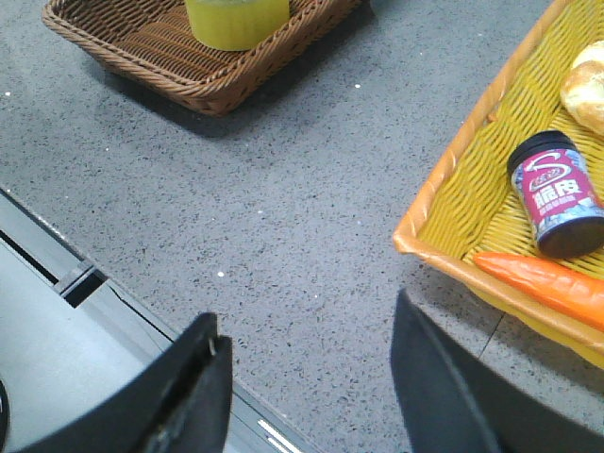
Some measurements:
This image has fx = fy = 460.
After a horizontal flip of this photo, the gripper would be on which side of the toy carrot: left or right?
A. right
B. left
-> A. right
Which way should the gripper drift, left or right, to bump into the toy carrot?
A. left
B. right
-> B. right
The yellow basket at (466, 211) sits toward which compass direction, east or west, if this photo was taken with the camera level and looking south?
A. west
B. east
-> A. west
